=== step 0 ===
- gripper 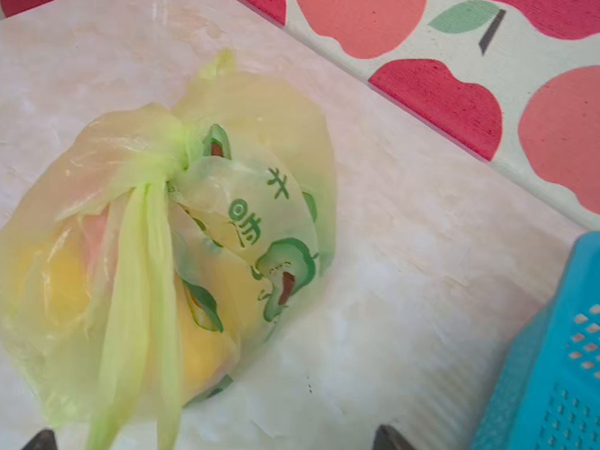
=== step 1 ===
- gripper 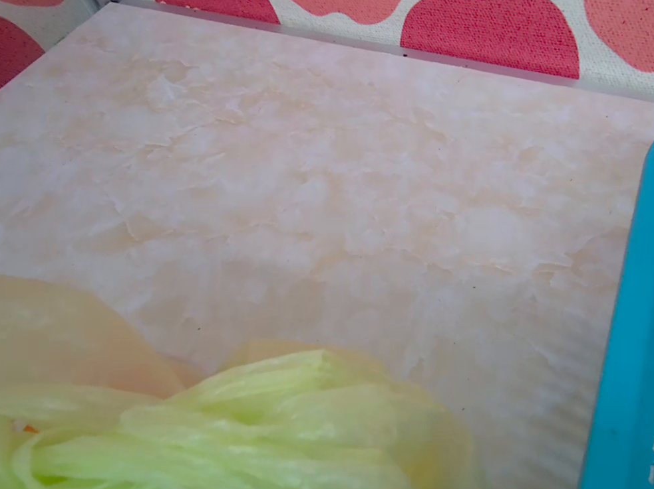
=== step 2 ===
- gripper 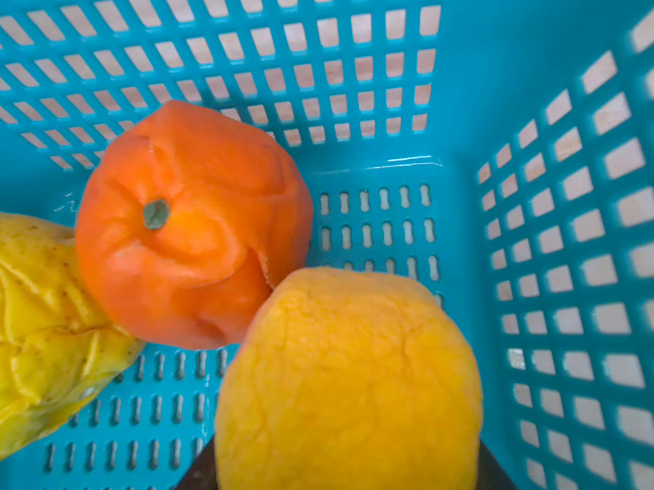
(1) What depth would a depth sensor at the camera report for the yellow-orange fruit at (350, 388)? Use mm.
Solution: 66 mm
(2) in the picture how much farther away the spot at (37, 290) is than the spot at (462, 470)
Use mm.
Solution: 45 mm
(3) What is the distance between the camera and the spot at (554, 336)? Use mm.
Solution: 102 mm
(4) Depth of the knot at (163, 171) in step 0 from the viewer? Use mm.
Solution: 208 mm
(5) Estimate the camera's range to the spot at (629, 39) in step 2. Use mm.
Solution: 71 mm
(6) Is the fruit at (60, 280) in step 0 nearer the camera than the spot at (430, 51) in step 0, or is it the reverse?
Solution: the fruit at (60, 280) in step 0
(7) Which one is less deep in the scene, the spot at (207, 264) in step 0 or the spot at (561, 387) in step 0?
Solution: the spot at (207, 264) in step 0
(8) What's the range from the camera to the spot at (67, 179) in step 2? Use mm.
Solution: 166 mm
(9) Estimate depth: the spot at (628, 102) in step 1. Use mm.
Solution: 337 mm
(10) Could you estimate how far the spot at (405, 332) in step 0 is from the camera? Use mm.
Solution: 370 mm
